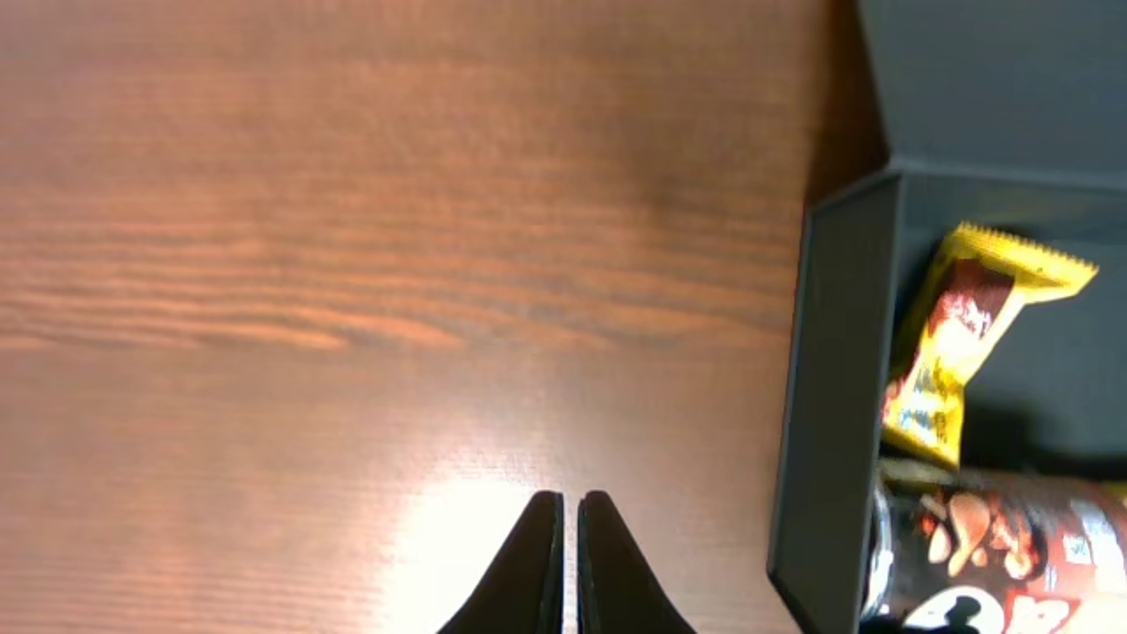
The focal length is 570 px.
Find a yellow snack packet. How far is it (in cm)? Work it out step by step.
Position in the image: (995, 273)
Opposite edges: (887, 440), (1030, 241)
Span in pixels = sqrt((1030 - 887)**2 + (440 - 241)**2) = 245 px
Real span ~ 10.2 cm
Distance from the camera = focal length * real span / span in pixels = 570 * 10.2 / 245 = 23.7 cm
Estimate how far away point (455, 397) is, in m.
0.281
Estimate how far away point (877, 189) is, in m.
0.208
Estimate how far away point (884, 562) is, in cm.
20.9
